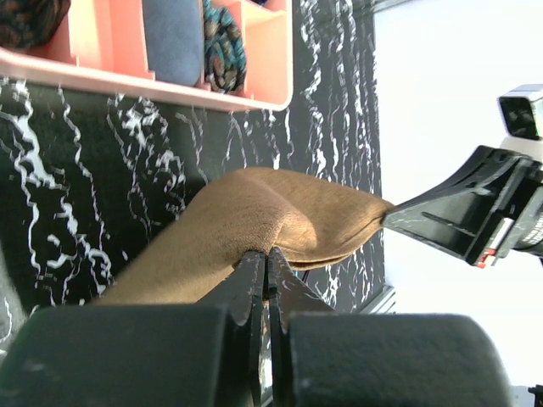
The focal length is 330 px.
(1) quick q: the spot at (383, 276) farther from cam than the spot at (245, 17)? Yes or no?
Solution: yes
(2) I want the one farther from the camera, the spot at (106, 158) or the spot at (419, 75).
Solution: Seen from the camera, of the spot at (106, 158) and the spot at (419, 75) the further one is the spot at (419, 75).
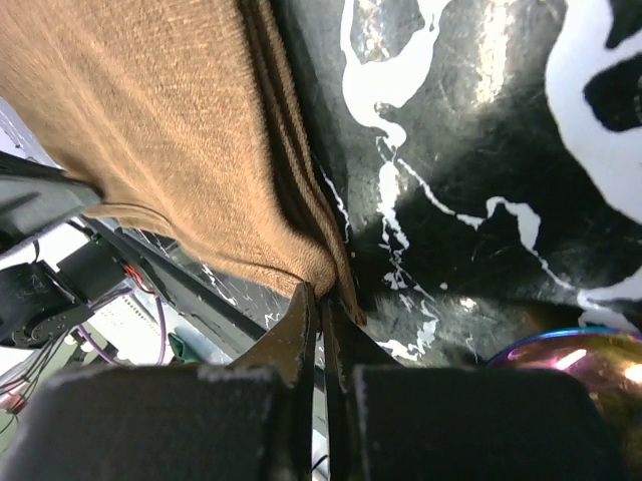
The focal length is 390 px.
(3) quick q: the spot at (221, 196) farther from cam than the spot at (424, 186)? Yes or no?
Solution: yes
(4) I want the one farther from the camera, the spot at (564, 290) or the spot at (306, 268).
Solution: Seen from the camera, of the spot at (564, 290) and the spot at (306, 268) the further one is the spot at (306, 268).
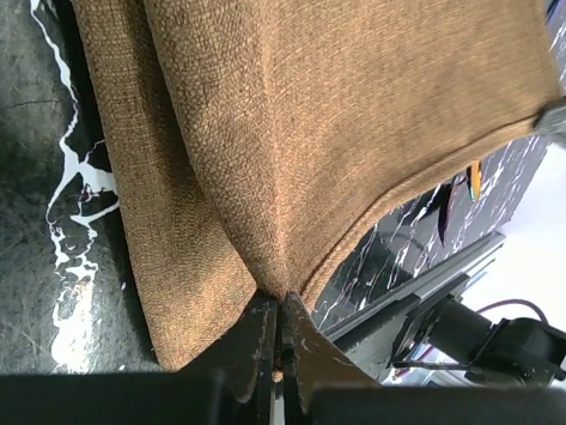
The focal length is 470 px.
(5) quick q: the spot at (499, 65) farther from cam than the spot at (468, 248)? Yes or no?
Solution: no
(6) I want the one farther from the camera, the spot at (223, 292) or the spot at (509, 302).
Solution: Seen from the camera, of the spot at (223, 292) and the spot at (509, 302) the further one is the spot at (509, 302).
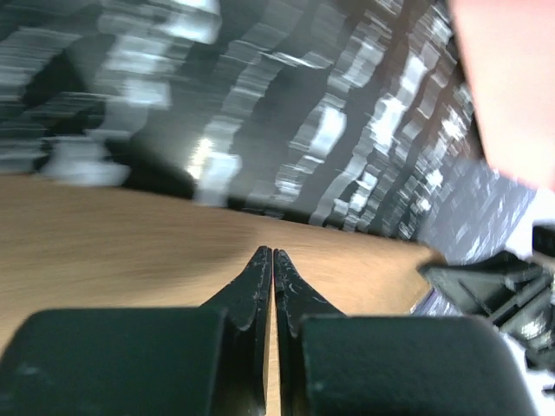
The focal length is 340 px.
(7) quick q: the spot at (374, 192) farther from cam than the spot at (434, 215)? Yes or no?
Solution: no
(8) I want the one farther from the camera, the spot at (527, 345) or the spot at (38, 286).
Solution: Seen from the camera, of the spot at (527, 345) and the spot at (38, 286) the further one is the spot at (527, 345).
